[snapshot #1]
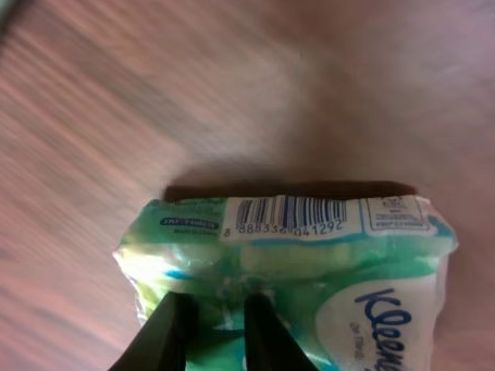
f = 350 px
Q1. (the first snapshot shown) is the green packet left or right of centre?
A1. right

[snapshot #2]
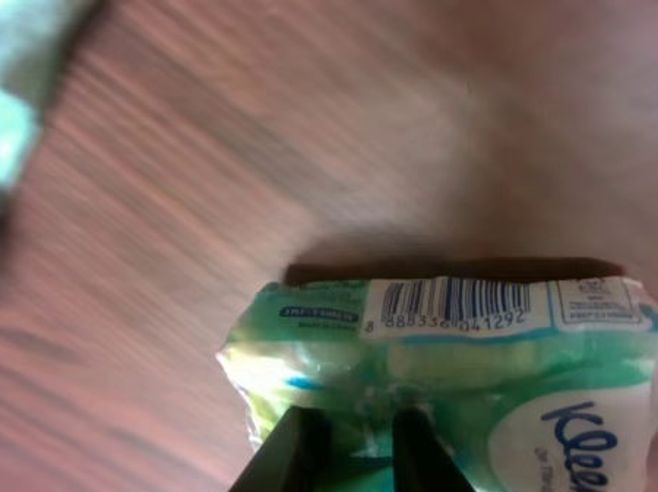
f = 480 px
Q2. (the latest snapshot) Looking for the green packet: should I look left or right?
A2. right

